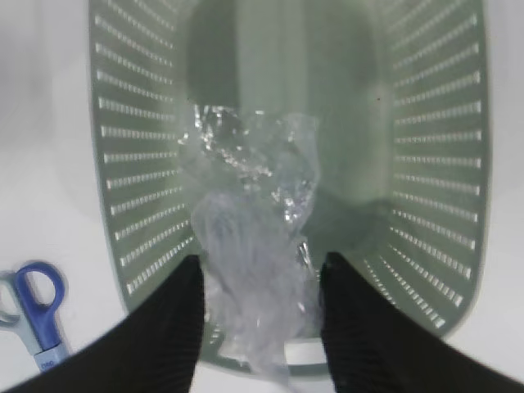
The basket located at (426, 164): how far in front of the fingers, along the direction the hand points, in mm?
91 millimeters
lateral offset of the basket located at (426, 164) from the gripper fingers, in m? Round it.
right: 0.09 meters
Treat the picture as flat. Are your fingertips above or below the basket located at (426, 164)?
below
